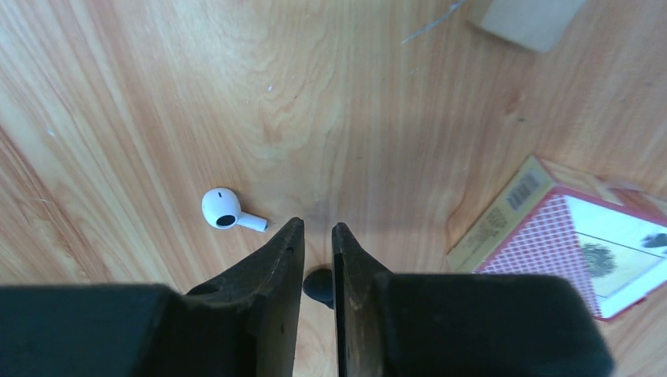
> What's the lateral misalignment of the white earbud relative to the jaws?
left by 0.040 metres
